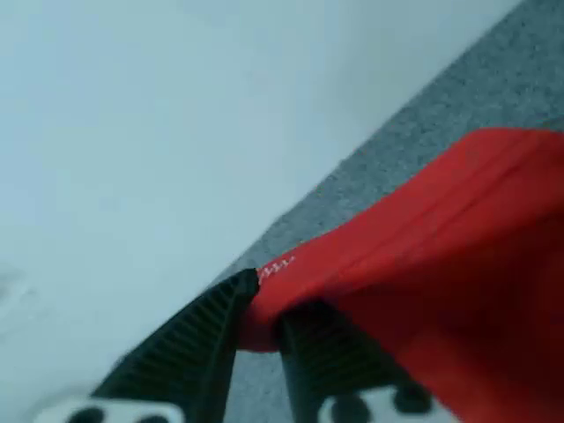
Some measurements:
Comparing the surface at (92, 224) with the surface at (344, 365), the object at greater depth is the surface at (92, 224).
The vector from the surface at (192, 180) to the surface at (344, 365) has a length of 38.1 cm.
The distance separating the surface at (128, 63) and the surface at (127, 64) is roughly 0.2 cm.
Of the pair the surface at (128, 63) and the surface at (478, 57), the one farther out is the surface at (478, 57).
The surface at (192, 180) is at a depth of 44.6 cm.
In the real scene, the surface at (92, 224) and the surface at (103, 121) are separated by 12.3 cm, point to point.
